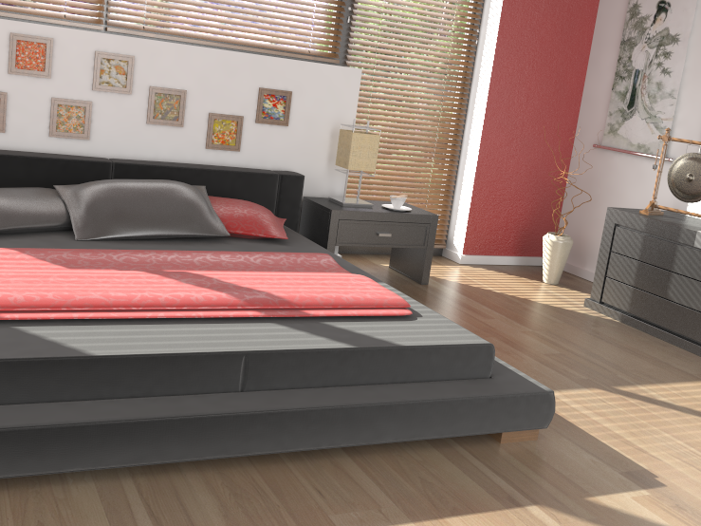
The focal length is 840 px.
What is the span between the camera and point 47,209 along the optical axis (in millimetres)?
3684

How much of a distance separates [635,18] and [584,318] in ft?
6.85

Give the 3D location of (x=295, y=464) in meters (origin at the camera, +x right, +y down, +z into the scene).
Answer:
(-0.16, 0.60, 2.53)

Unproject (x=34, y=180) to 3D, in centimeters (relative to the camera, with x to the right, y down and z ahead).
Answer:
(-156, -40, 412)

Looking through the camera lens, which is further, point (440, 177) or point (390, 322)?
point (440, 177)

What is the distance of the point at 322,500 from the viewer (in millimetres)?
2341

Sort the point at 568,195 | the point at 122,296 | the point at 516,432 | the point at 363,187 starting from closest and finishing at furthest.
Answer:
the point at 122,296 → the point at 516,432 → the point at 363,187 → the point at 568,195

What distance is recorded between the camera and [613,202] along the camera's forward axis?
5602 mm

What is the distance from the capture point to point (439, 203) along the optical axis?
18.9 ft

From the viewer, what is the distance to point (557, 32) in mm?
5642

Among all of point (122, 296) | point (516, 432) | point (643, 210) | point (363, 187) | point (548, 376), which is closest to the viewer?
point (122, 296)

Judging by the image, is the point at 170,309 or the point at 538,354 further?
the point at 538,354

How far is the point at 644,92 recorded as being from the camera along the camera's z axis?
5.35 meters

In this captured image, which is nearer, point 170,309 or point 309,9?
point 170,309

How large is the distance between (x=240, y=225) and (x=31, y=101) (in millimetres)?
1250

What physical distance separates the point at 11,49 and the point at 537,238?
12.0 feet

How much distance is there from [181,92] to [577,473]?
2898mm

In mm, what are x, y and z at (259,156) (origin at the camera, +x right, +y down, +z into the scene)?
(-523, -613, 4812)

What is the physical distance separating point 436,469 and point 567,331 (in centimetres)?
200

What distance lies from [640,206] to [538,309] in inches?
46.0

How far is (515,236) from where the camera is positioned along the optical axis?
592 cm

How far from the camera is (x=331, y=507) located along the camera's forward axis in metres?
2.31

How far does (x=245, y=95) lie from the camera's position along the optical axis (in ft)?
15.4
